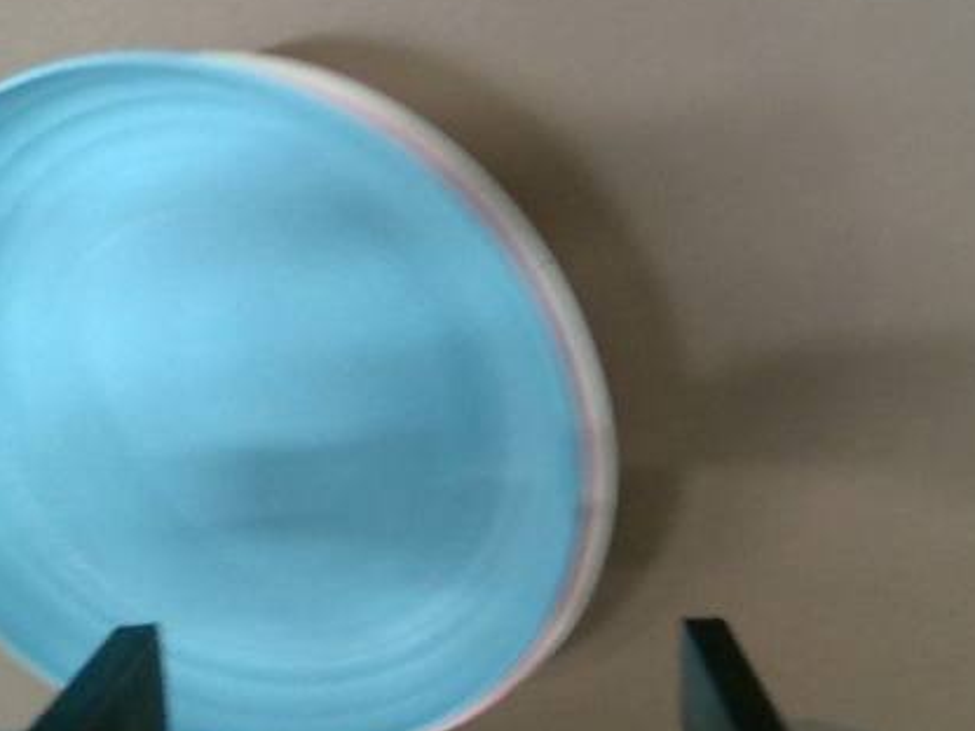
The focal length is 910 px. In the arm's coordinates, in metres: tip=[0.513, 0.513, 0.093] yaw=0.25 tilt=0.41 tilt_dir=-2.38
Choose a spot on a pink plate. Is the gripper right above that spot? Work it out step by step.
Pink plate: pixel (598, 469)
Spot straight below the gripper: (538, 466)
Offset right in the picture ≈ 0.017 m
Offset up in the picture ≈ 0.004 m
Picture right, in the arm's axes = (cos(yaw), sin(yaw)) = (cos(0.25), sin(0.25)) = (0.969, 0.247)
Picture up, in the arm's axes = (-sin(yaw), cos(yaw)) = (-0.247, 0.969)
Move = offset right * picture right + offset up * picture up = 0.017 * (0.969, 0.247) + 0.004 * (-0.247, 0.969) = (0.015, 0.008) m
New position = tip + move = (0.513, 0.513) + (0.015, 0.008) = (0.528, 0.521) m
Length of the move = sqrt(0.015^2 + 0.008^2) = 0.017 m
Lined up (within 0.02 m)? 0.017 < 0.02, so yes
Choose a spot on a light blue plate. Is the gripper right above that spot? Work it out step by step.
Light blue plate: pixel (214, 408)
Spot straight below the gripper: (538, 466)
Offset right in the picture ≈ -0.093 m
Offset up in the picture ≈ 0.002 m
Picture right, in the arm's axes = (cos(yaw), sin(yaw)) = (cos(0.25), sin(0.25)) = (0.969, 0.247)
Picture up, in the arm's axes = (-sin(yaw), cos(yaw)) = (-0.247, 0.969)
Move = offset right * picture right + offset up * picture up = -0.093 * (0.969, 0.247) + 0.002 * (-0.247, 0.969) = (-0.091, -0.021) m
New position = tip + move = (0.513, 0.513) + (-0.091, -0.021) = (0.422, 0.492) m
Length of the move = sqrt((-0.091)^2 + (-0.021)^2) = 0.093 m
Lined up (within 0.02 m)? 0.093 >= 0.02, so no
